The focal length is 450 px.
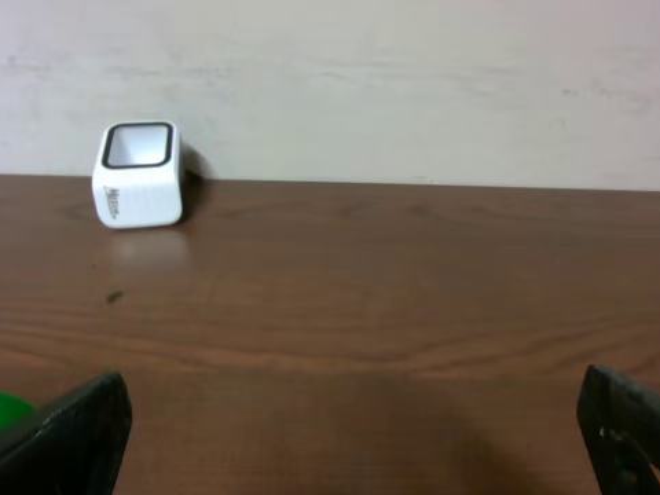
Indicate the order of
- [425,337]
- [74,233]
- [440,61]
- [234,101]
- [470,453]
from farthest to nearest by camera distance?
[234,101], [440,61], [74,233], [425,337], [470,453]

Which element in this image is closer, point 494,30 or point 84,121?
point 494,30

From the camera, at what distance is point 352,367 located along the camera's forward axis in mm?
322

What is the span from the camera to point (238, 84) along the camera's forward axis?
555mm

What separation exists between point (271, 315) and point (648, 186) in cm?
55.2

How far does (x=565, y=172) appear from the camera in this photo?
0.589 meters

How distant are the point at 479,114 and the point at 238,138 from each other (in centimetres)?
31.2

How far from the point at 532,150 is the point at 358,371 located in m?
0.419

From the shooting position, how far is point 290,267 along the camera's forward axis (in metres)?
0.434

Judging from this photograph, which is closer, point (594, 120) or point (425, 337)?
point (425, 337)

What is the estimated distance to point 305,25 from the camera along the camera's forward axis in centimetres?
51.7

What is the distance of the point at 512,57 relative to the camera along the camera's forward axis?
521mm

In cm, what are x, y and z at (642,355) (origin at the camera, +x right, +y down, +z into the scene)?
(23.7, 8.2, 32.7)

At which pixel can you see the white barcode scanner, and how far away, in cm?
(136,175), 47.5 cm

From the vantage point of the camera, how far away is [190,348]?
34.1 centimetres

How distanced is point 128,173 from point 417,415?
0.377 meters

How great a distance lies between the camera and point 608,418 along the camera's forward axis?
8.2 centimetres

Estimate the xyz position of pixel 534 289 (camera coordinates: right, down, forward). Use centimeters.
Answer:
(18.7, 3.8, 40.0)
